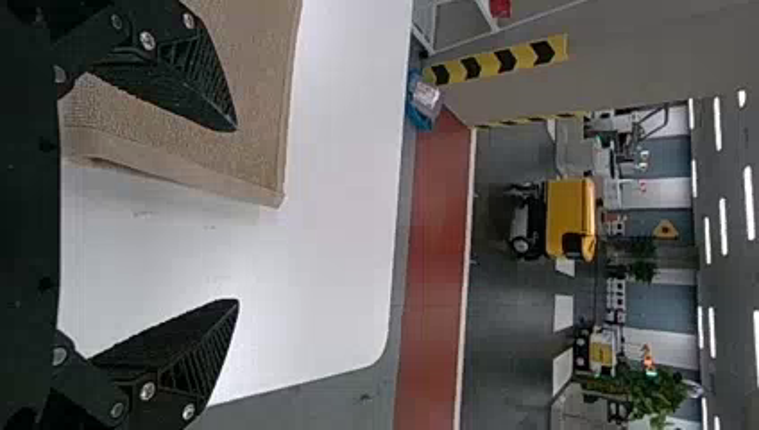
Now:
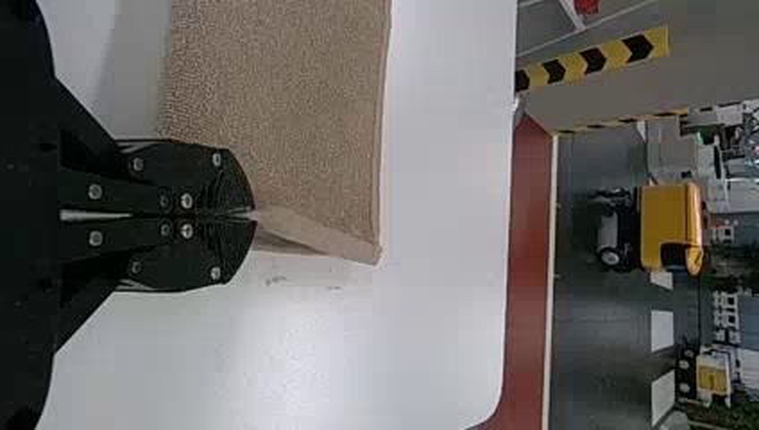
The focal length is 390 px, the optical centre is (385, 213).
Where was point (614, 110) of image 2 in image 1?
[525, 109]
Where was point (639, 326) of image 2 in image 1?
[545, 309]
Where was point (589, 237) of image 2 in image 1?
[504, 226]
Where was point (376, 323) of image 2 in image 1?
[256, 265]
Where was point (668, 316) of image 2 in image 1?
[569, 300]
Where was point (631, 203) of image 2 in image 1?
[539, 196]
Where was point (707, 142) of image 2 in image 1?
[605, 146]
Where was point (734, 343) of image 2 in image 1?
[621, 322]
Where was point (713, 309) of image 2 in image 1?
[606, 293]
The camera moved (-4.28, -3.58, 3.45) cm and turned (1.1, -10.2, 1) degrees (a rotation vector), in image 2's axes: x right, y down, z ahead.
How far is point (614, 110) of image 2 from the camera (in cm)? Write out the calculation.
Match in image 1: (525, 109)
Lens distortion: small
With the camera's turn undone = (525, 109) rotated by (-1.1, 10.2, -1) degrees = (607, 105)
Disparity in x = 607 − 614 = -7 px, too small to triangulate
Depth ≈ 231.9 cm
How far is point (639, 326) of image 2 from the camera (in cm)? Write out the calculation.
Match in image 1: (545, 309)
Lens distortion: small
With the camera's turn undone = (545, 309) rotated by (-1.1, 10.2, -1) degrees = (637, 323)
Disparity in y = 323 − 326 = -3 px, too small to triangulate
Depth ≈ 486.7 cm
